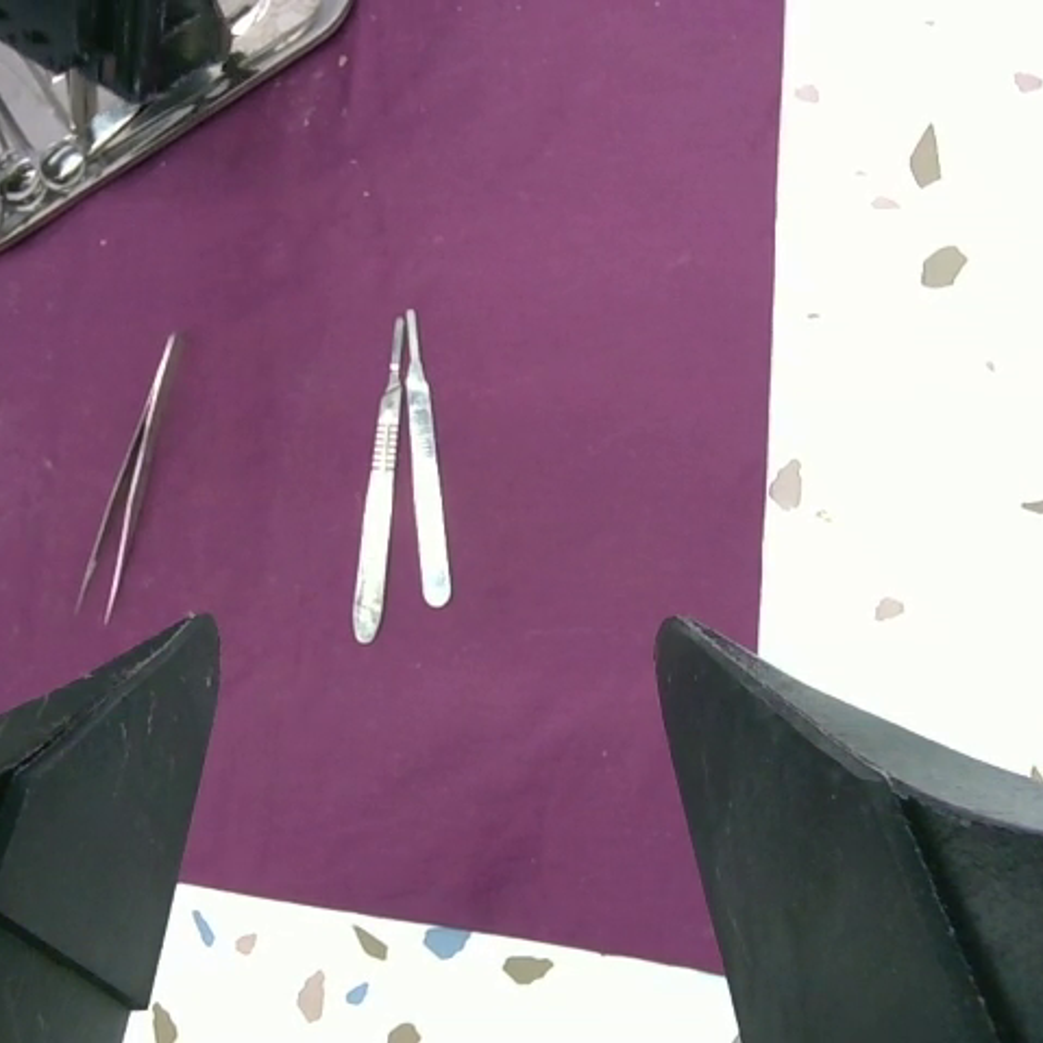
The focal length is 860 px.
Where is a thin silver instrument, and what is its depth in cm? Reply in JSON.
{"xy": [371, 578], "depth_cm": 35.1}
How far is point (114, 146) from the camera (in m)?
0.402
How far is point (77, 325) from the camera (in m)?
0.398
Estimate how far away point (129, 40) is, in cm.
32.8
